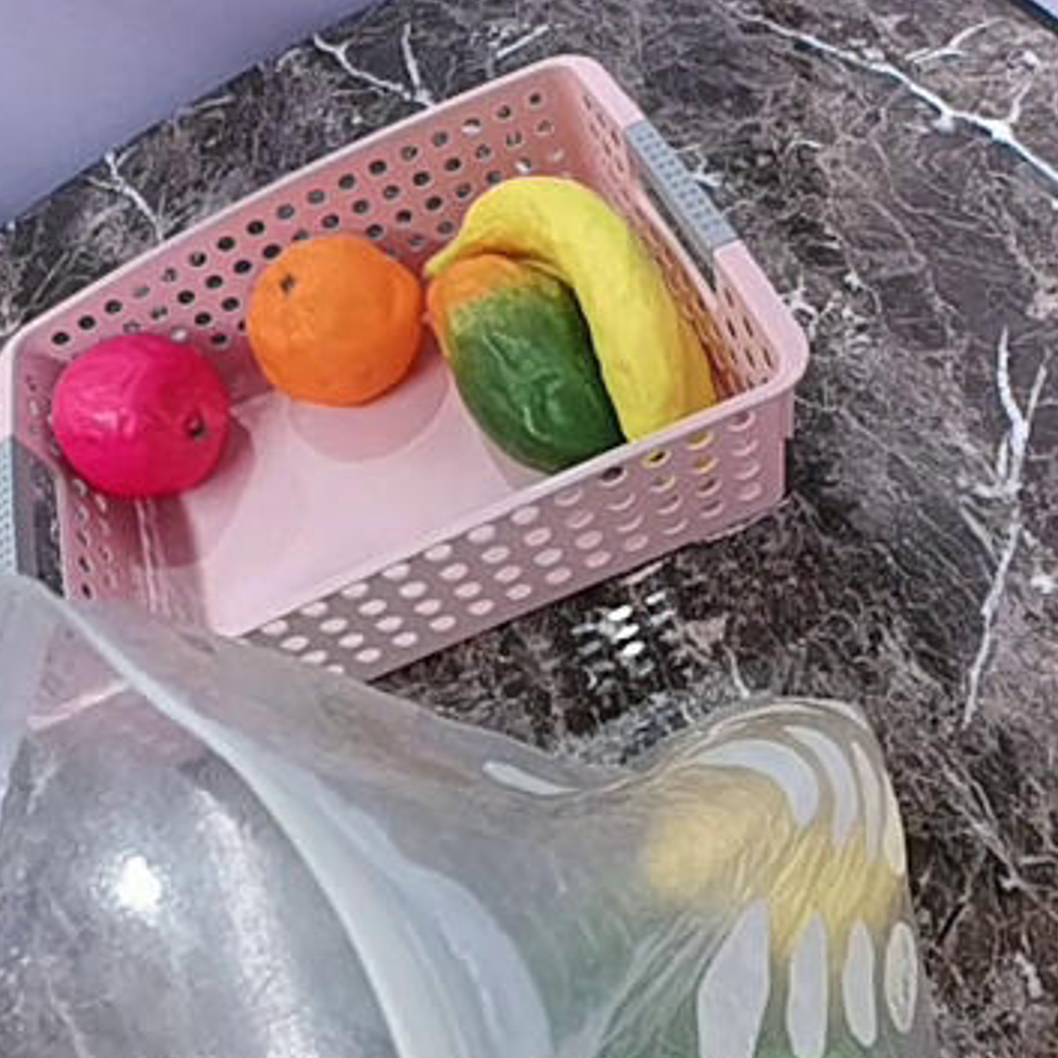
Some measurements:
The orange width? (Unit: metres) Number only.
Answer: 0.071
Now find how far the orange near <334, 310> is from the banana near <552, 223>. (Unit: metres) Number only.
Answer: 0.094
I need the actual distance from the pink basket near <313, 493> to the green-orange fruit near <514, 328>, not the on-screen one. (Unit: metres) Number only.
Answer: 0.117
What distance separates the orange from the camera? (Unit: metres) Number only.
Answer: 0.392
